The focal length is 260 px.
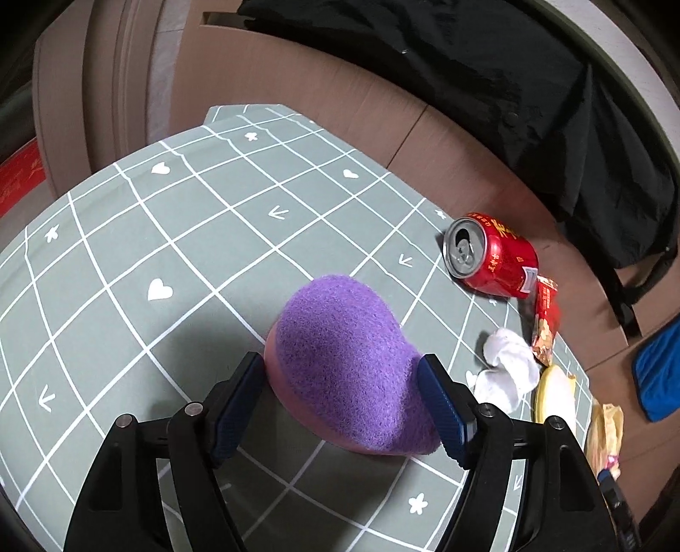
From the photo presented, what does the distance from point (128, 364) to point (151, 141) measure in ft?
1.927

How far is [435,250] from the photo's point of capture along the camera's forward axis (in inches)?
8.92

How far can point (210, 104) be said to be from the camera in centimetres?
33.5

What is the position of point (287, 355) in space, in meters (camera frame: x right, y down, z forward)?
(-0.020, 0.026, 0.095)

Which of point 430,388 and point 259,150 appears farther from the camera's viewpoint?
point 259,150

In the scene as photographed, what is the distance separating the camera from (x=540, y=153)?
0.166 metres

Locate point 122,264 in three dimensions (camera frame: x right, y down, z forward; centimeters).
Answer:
(-12.5, -1.3, 11.0)

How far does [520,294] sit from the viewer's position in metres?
0.206

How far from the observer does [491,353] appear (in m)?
0.165

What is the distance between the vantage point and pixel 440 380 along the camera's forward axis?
3.48 inches

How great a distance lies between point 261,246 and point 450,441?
0.470 ft

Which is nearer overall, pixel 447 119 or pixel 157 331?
pixel 157 331

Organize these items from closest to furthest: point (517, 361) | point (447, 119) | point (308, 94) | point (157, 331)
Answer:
point (157, 331), point (517, 361), point (447, 119), point (308, 94)

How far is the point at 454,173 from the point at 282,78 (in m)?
0.254

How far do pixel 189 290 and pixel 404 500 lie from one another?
6.42 inches

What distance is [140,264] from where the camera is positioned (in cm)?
11.6

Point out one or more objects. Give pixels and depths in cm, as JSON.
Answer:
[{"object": "green checked tablecloth", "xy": [170, 238], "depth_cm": 13.2}, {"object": "red can", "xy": [493, 263], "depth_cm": 18.0}]

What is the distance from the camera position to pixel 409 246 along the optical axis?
0.213m
